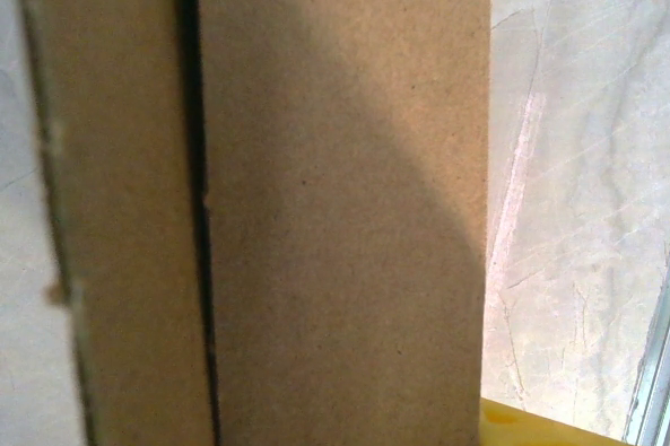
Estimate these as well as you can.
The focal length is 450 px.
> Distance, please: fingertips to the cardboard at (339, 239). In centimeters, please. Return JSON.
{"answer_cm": 4.9}
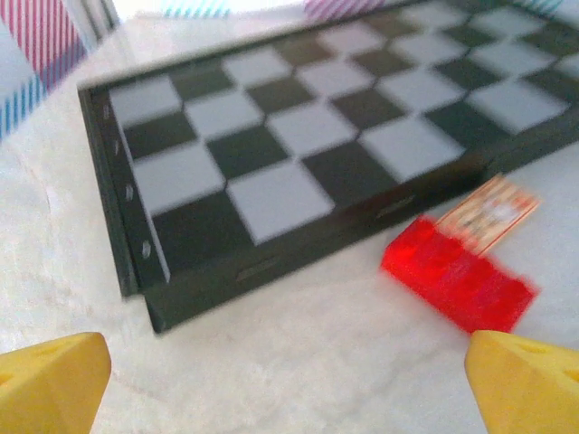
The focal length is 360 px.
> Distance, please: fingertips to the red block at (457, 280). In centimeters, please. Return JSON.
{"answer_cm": 10.6}
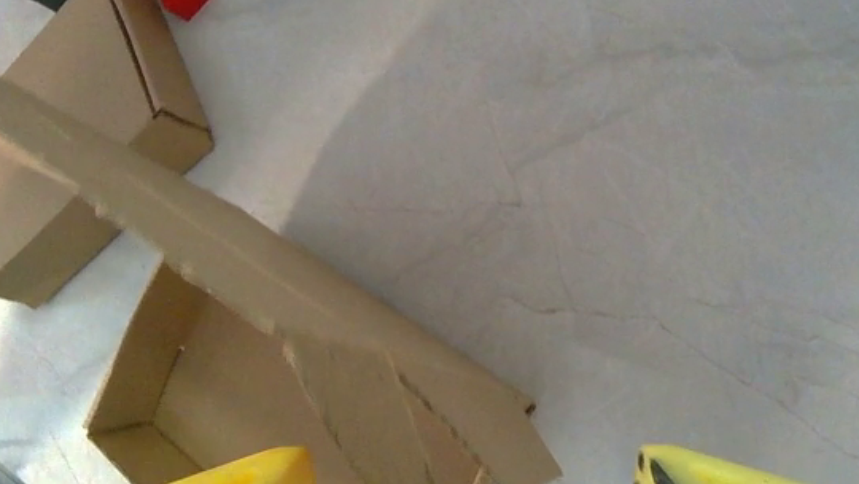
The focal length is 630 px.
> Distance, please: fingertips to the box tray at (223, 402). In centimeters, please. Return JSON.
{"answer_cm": 30.2}
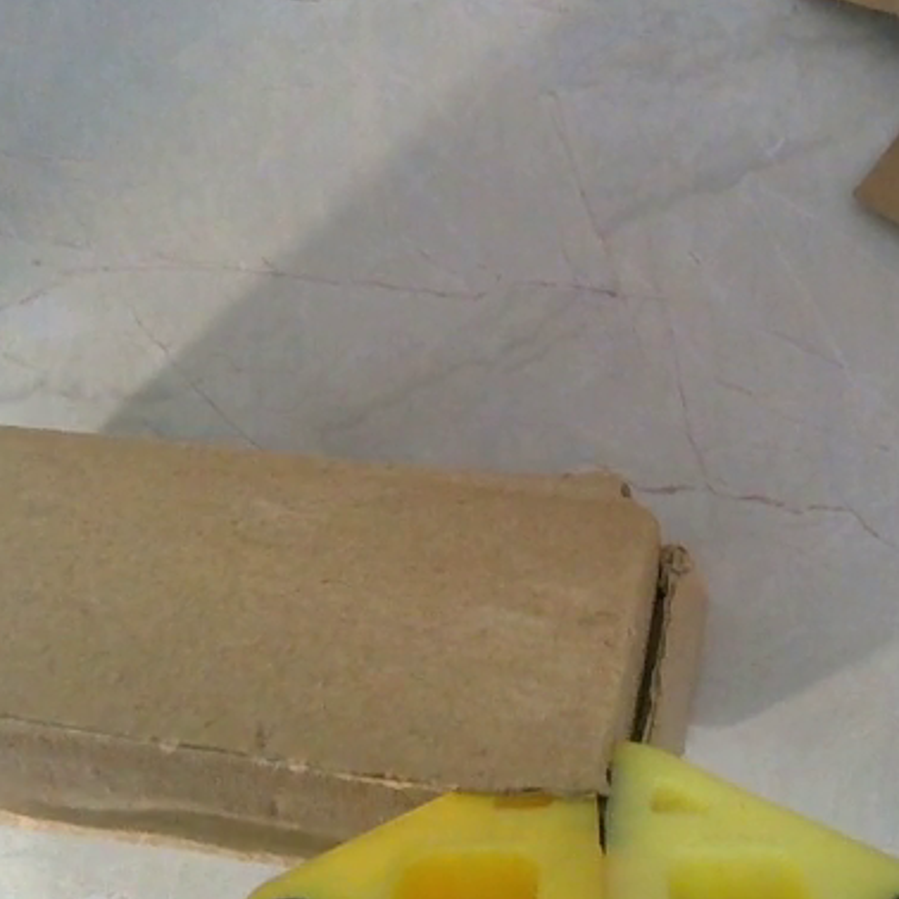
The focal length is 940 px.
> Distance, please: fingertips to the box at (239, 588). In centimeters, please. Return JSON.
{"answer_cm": 4.6}
